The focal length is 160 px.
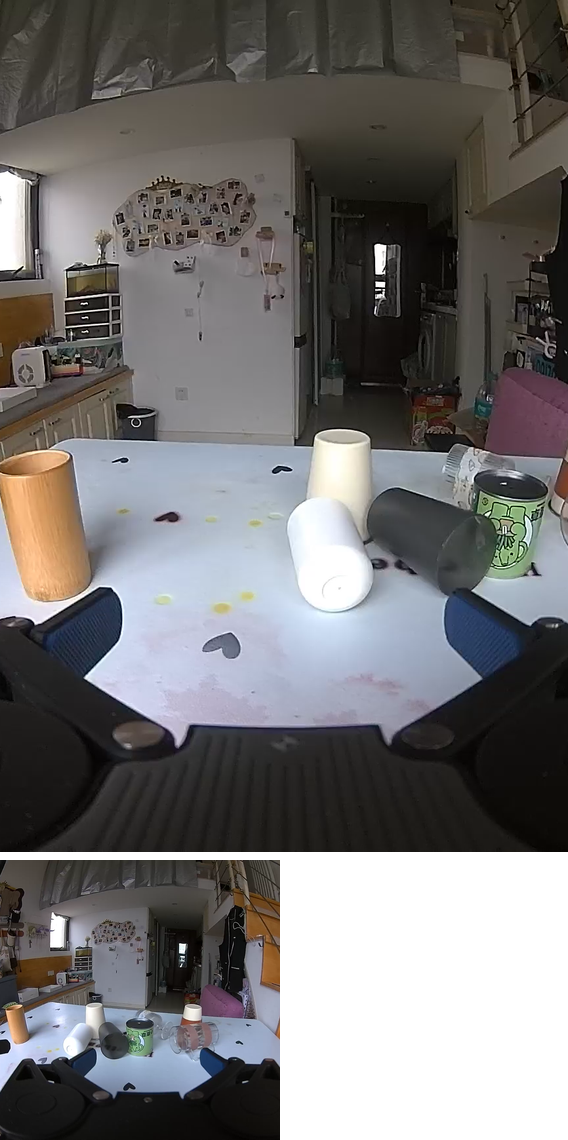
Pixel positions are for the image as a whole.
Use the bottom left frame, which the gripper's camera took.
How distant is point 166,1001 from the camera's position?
3.57m

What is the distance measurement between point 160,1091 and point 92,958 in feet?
10.25

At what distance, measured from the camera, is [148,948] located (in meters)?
2.87

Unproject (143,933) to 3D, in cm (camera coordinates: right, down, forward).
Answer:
(5.6, -120.3, 272.4)

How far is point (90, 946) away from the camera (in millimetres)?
2998

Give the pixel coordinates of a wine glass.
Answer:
[157, 1019]

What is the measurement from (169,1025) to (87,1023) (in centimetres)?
25.6

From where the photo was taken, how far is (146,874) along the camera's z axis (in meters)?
1.54

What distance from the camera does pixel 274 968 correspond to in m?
0.57

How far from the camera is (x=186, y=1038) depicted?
0.39 m

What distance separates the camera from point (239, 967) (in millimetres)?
883

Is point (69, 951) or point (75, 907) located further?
point (69, 951)

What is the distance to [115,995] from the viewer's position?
3137 mm

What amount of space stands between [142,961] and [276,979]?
8.016 feet

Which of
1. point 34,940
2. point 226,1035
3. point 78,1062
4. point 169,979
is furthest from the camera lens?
point 169,979

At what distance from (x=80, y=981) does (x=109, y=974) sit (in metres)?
0.58

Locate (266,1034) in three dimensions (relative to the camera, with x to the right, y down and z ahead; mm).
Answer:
(490, 129, 470)

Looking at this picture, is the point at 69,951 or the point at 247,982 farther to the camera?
the point at 69,951
